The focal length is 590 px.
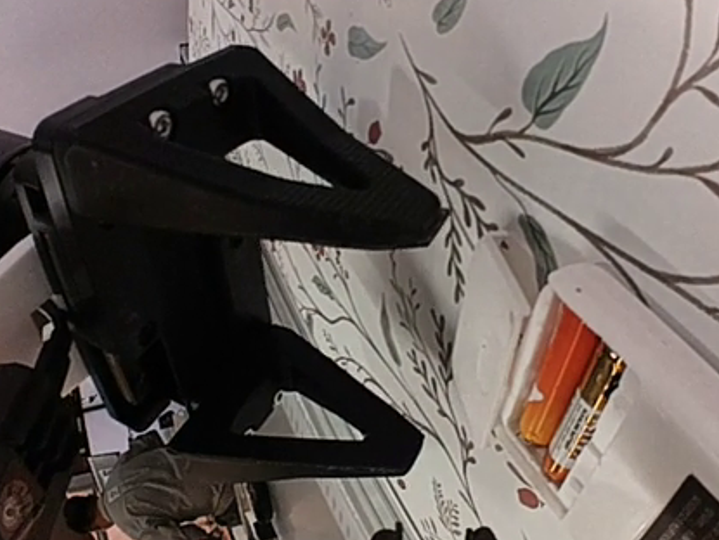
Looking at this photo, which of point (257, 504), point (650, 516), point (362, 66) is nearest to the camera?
point (650, 516)

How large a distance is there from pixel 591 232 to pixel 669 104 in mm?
35

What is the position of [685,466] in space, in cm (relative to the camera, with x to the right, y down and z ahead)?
(5.3, 3.3, 8.4)

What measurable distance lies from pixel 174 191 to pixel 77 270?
0.142 feet

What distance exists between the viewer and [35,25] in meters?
0.538

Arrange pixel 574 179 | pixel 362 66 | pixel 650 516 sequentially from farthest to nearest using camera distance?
pixel 362 66 > pixel 574 179 > pixel 650 516

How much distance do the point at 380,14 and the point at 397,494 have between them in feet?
0.686

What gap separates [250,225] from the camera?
0.393ft

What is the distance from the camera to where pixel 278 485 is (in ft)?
1.960

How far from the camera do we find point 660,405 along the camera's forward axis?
0.290 ft

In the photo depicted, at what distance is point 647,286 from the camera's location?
0.108m

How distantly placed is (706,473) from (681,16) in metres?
0.078

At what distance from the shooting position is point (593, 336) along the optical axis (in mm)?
108

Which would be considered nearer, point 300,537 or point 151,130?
point 151,130

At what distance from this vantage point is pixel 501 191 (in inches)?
5.76

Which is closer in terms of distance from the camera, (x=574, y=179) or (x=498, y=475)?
(x=574, y=179)

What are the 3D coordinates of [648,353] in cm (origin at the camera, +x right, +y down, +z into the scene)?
(5.0, 1.5, 9.4)

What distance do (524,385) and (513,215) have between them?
4.2cm

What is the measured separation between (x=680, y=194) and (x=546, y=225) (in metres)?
0.040

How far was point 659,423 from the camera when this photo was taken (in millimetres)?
89

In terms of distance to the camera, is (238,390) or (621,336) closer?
(621,336)

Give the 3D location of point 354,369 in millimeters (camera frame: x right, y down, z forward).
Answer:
(-3, 48, 283)

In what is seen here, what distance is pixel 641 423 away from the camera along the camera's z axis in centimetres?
9.3
